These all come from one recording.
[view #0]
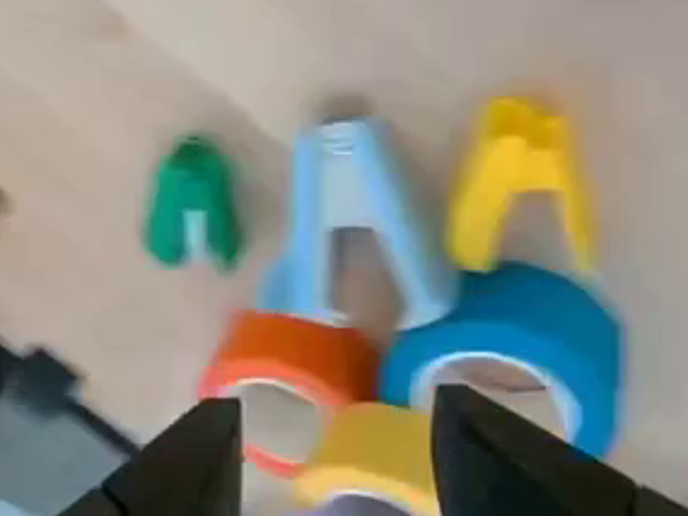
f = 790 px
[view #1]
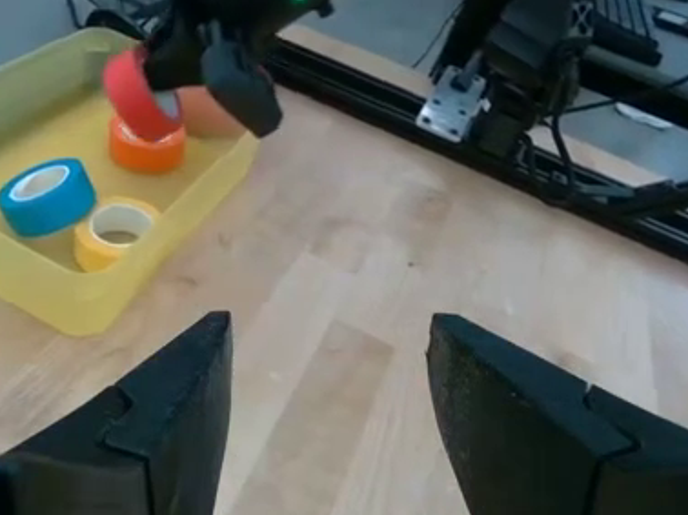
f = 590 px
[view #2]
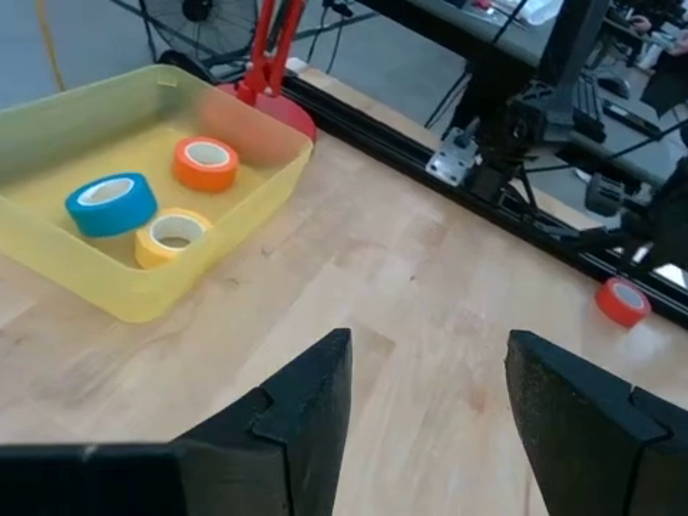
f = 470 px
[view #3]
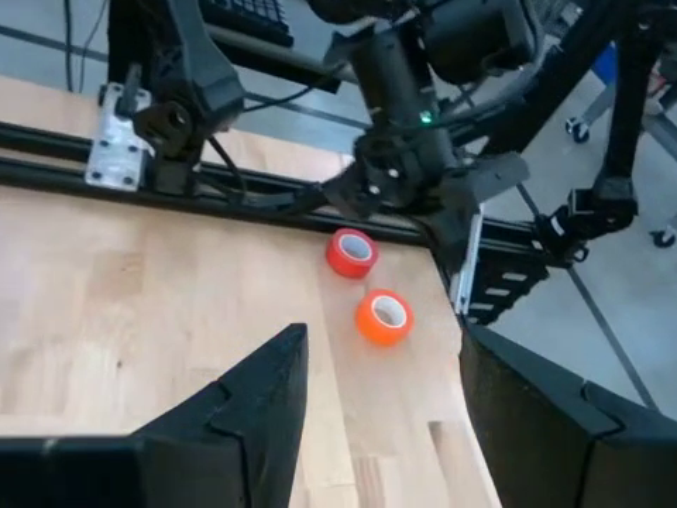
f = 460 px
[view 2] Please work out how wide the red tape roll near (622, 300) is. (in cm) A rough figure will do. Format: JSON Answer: {"answer_cm": 6}
